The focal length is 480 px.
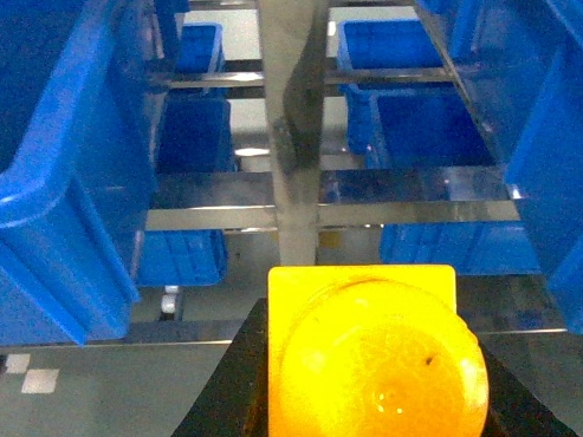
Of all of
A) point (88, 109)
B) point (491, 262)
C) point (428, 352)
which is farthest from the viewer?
point (491, 262)

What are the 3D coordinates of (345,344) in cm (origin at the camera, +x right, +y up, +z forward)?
(0.8, -1.8, 6.7)

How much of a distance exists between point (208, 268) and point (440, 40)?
476 millimetres

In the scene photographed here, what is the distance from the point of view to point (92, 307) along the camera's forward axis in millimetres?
277

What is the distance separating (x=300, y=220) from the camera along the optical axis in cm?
38.0

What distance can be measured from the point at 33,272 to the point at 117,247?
0.069 meters

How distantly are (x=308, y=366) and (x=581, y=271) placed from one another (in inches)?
11.14

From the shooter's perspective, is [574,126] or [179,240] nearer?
[574,126]

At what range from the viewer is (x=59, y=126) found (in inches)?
8.14

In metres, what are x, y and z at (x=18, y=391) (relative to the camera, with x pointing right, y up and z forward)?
(-0.585, -0.372, 1.037)

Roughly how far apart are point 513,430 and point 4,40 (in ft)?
2.173

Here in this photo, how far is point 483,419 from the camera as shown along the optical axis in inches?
2.54

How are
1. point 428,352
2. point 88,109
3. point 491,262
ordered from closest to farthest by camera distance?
point 428,352 < point 88,109 < point 491,262

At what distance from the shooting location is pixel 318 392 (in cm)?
6.7

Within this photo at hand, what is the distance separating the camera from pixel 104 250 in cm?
28.4

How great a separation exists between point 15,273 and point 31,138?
0.066 metres

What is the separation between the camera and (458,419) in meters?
0.061

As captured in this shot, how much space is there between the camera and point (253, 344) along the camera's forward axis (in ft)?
0.238

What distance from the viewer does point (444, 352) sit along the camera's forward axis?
62mm

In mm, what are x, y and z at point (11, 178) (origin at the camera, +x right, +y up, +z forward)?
(-112, 16, 193)

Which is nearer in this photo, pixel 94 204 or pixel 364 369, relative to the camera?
pixel 364 369
